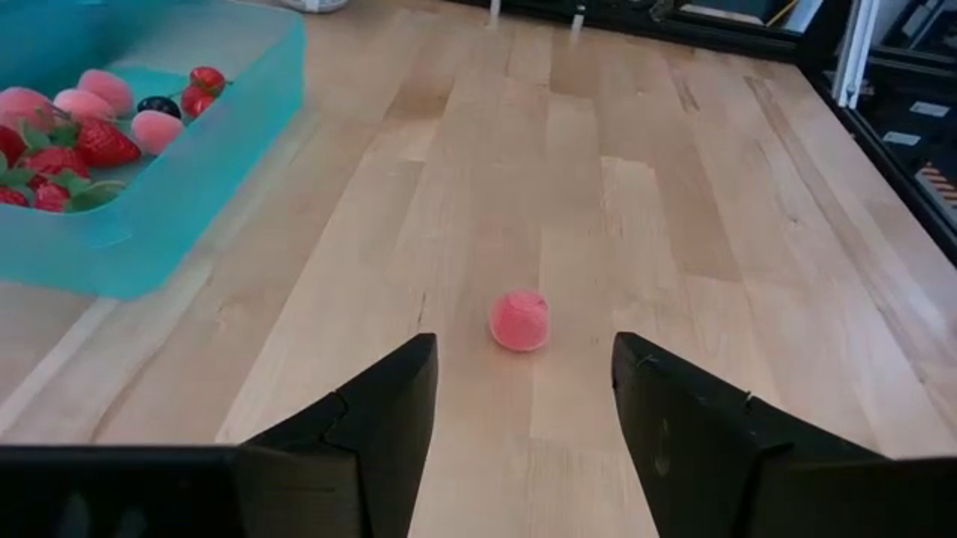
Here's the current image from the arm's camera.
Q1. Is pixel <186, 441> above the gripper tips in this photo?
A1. No.

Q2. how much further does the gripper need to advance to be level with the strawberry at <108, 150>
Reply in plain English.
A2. About 224 mm along the axis.

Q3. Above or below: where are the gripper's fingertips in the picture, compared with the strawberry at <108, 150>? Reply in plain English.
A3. The gripper's fingertips appear below the strawberry at <108, 150> in the picture.

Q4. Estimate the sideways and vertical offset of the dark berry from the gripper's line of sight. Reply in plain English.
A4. Approximately 244 mm to the left and 53 mm up.

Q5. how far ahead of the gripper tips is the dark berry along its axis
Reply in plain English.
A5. About 267 mm.

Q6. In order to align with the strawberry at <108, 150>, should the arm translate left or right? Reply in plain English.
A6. Left, I think.

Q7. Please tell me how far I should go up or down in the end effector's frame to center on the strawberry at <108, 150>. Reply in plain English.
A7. The strawberry at <108, 150> is 25 mm up.

